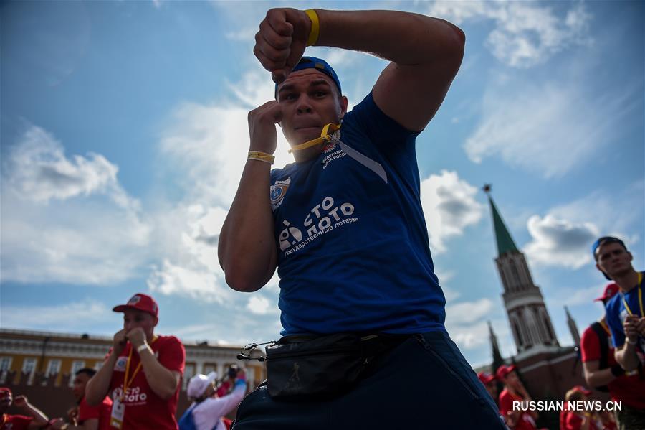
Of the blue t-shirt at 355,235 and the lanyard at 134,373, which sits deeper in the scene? The lanyard
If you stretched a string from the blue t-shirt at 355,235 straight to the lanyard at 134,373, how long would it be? 203.5 centimetres
